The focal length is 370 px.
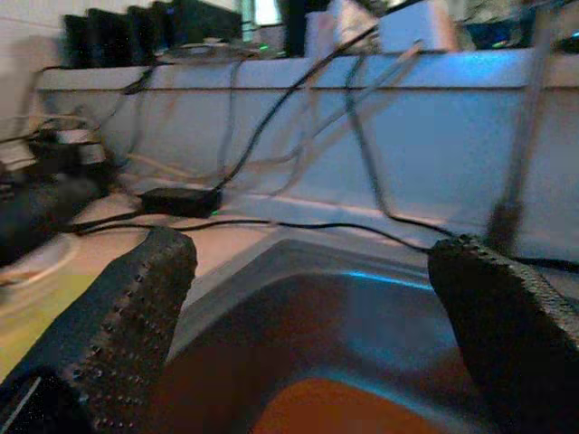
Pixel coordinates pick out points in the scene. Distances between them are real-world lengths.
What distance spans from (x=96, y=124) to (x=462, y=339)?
789 mm

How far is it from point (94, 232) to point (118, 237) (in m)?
0.049

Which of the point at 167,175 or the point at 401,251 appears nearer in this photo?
the point at 401,251

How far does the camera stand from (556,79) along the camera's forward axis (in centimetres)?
33.1

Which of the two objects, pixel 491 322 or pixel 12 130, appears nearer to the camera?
pixel 491 322

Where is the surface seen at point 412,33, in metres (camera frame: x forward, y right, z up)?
(0.365, 0.124, 0.183)

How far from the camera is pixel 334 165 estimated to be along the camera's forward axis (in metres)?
0.486

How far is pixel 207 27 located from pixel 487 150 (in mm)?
505

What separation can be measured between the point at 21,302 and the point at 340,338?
12.59 inches

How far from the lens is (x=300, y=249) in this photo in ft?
1.529

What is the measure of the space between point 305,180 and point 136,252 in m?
0.447

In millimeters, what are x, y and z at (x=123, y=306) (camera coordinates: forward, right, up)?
(64, -29, -16)

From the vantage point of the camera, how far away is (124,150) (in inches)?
27.29

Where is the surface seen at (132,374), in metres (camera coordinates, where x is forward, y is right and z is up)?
(0.065, -0.028, -0.029)

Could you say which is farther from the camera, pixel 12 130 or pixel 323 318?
pixel 12 130

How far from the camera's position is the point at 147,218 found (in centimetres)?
57.1

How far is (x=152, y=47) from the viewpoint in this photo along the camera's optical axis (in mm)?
652

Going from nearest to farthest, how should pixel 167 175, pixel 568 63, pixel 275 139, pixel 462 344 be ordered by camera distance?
pixel 462 344, pixel 568 63, pixel 275 139, pixel 167 175

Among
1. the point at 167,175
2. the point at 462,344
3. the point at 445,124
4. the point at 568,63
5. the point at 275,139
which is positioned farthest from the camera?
the point at 167,175

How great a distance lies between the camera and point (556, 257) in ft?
1.277

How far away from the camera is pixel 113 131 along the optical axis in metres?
0.696

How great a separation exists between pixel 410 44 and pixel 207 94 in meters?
0.307

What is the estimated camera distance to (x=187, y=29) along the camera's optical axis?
598 mm
